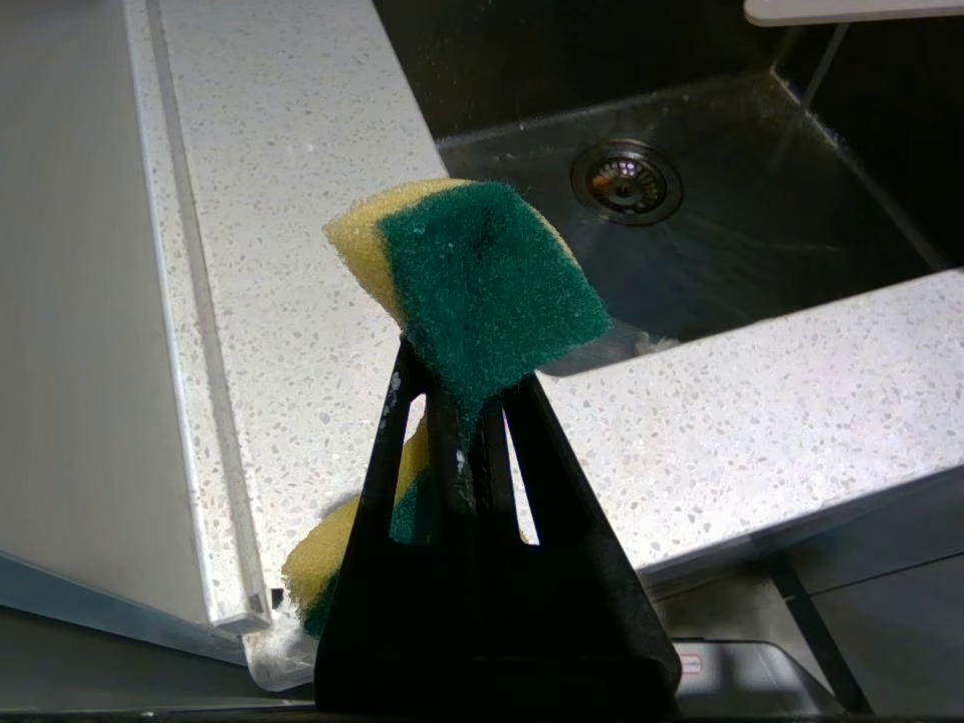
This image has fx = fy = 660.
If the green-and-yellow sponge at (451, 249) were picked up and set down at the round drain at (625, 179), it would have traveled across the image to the right.
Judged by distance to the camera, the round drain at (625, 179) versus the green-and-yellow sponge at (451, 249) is farther.
